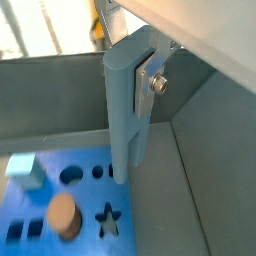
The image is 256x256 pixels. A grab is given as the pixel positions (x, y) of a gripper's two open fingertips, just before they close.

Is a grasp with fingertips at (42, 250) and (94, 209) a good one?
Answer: Yes

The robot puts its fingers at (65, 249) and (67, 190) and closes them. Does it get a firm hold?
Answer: Yes

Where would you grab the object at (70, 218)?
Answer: [[50, 240], [81, 197]]

